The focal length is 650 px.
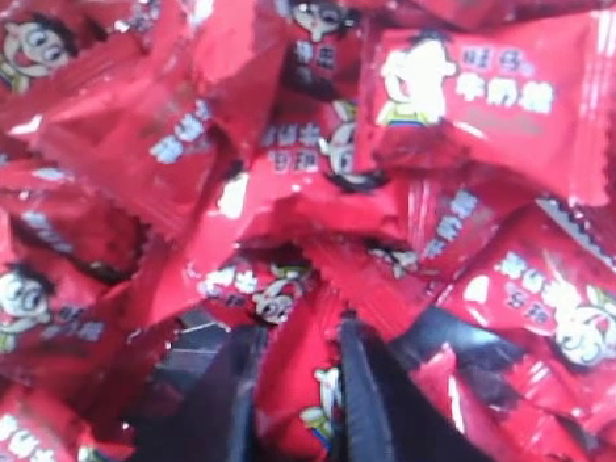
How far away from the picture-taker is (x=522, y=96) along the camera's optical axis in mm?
96

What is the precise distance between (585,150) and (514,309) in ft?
0.12

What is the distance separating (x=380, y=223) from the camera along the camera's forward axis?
0.349 ft

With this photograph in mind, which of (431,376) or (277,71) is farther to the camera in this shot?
(431,376)

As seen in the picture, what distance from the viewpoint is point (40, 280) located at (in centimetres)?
11.3

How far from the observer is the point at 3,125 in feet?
0.38

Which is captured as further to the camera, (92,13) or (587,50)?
(92,13)

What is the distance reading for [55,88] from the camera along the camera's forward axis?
116mm

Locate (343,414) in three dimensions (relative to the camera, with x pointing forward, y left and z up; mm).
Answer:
(107, -6, -30)

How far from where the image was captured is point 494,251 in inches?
5.05

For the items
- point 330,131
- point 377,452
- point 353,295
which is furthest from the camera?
point 353,295

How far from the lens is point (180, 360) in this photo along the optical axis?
0.14 m

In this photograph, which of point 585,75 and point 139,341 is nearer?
point 585,75

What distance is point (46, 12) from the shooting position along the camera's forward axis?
0.11m

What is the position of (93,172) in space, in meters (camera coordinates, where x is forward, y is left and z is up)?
(0.108, 0.036, 0.010)

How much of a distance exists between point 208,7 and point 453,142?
1.64 inches

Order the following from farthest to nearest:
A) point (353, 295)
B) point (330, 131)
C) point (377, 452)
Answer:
point (353, 295) → point (330, 131) → point (377, 452)

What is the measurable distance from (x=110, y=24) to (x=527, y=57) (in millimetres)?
74

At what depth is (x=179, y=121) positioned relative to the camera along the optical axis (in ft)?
0.36

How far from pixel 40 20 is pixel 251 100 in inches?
1.63

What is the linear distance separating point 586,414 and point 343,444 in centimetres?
4.8

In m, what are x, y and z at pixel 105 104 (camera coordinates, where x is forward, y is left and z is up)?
(0.104, 0.033, 0.021)

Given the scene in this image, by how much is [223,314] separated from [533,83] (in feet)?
0.23
